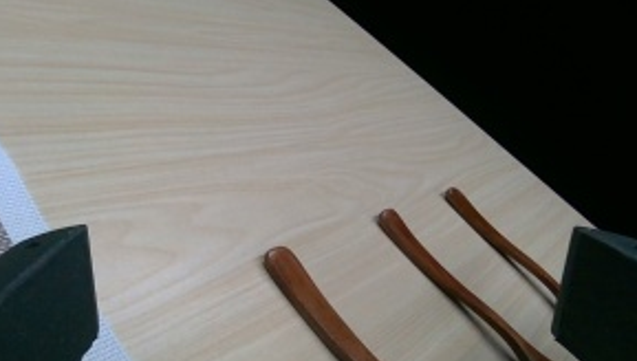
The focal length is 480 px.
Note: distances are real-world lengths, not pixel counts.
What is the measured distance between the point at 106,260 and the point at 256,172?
4.38 inches

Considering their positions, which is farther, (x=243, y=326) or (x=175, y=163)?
(x=175, y=163)

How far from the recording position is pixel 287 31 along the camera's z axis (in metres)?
0.482

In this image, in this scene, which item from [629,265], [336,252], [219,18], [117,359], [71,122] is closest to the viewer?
[629,265]

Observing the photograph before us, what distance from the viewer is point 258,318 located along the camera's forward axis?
19.6 centimetres

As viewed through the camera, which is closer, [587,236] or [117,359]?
[587,236]

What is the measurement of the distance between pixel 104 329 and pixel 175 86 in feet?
0.592

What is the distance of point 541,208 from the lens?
1.532 feet

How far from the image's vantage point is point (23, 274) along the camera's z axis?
2.49 inches

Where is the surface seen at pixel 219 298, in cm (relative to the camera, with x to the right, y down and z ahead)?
(-4.1, 4.9, 19.2)

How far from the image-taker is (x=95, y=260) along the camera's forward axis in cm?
17.5

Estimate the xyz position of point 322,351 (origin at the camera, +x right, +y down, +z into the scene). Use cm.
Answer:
(0.2, 7.3, 20.0)

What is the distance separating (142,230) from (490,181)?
34.4 centimetres

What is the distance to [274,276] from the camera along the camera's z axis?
216 millimetres

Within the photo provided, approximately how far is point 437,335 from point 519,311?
3.45 inches

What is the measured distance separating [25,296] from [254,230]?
0.566 ft

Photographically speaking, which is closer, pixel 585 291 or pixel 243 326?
pixel 585 291

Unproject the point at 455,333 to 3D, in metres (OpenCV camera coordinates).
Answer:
(0.072, 0.082, 0.256)

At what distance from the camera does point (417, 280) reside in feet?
0.900

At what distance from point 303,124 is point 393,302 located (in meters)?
0.152

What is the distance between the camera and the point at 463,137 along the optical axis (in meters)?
0.511

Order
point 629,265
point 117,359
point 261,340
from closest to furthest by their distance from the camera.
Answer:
point 629,265, point 117,359, point 261,340

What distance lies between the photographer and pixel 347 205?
0.296m
